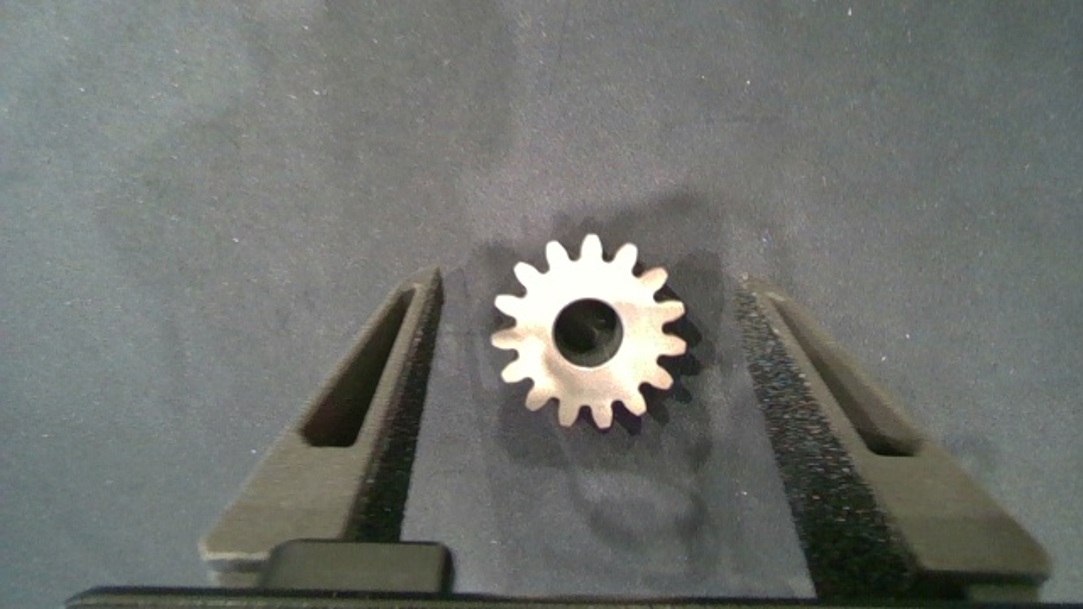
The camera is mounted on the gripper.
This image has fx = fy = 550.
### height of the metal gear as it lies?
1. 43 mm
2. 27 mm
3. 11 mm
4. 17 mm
2

